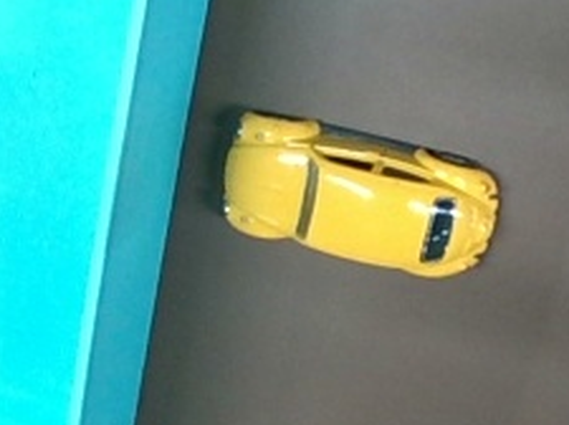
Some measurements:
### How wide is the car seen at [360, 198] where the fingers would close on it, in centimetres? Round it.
about 5 cm

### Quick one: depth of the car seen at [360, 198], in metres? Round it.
about 0.36 m

